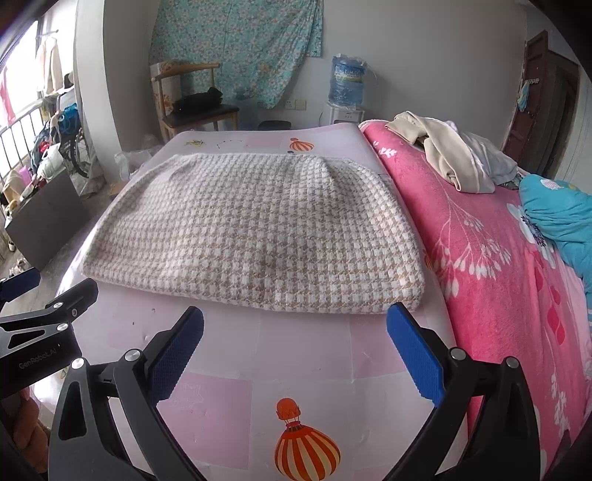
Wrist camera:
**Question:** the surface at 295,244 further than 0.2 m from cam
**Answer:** yes

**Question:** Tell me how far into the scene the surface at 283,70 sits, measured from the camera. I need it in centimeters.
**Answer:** 134.8

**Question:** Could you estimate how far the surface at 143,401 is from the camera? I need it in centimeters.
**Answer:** 4.4

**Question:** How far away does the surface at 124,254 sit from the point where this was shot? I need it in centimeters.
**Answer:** 26.0

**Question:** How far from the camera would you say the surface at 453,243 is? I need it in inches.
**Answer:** 11.3

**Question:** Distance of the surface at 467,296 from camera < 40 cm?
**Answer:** yes

